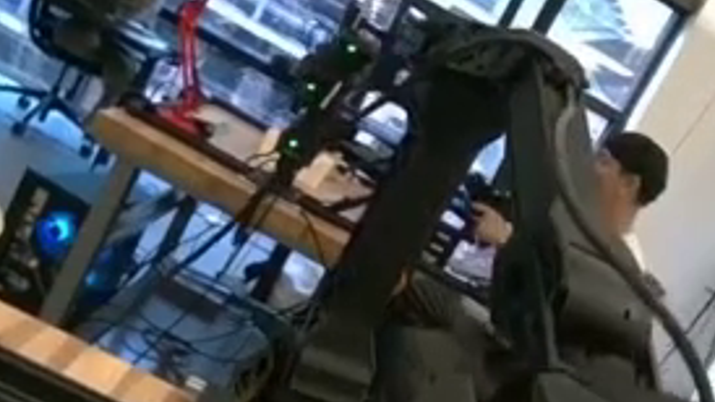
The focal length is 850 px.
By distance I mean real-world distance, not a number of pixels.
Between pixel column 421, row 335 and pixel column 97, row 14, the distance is 8 ft.
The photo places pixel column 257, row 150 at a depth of 7 ft.
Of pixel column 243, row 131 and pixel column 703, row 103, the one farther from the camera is pixel column 703, row 103.
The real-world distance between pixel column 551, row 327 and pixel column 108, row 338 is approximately 7 ft.
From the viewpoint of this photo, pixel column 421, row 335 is 7 ft away.
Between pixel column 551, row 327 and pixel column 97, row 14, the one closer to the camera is pixel column 551, row 327.
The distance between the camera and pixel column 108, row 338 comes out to 8 ft.
